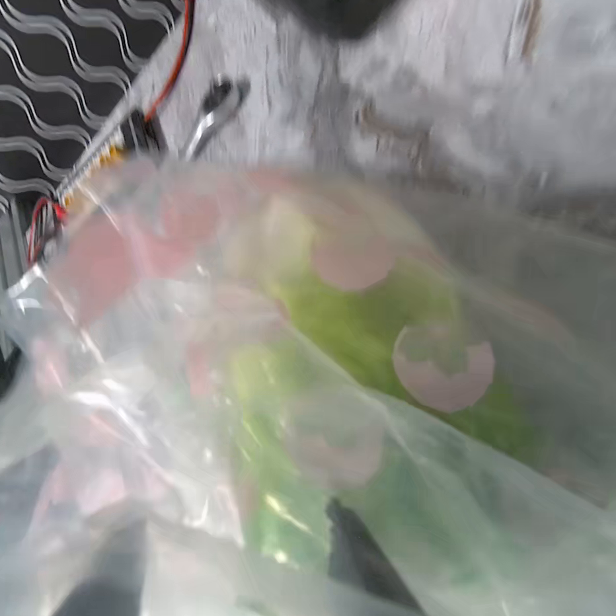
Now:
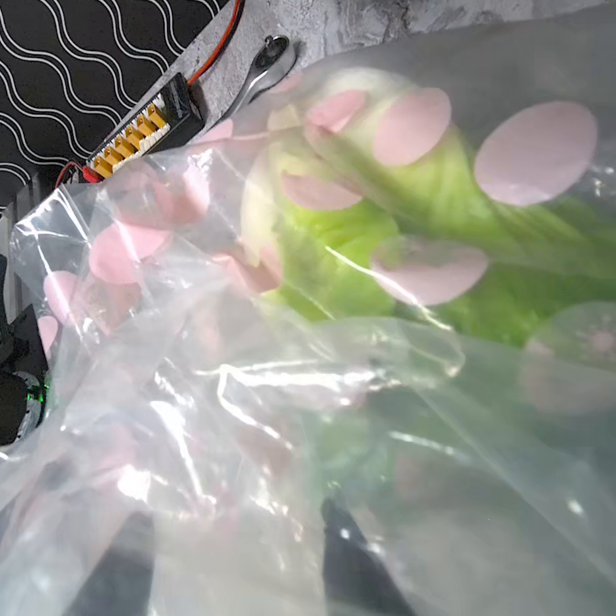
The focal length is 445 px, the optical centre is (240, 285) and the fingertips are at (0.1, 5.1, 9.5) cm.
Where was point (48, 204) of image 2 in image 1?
[31, 277]
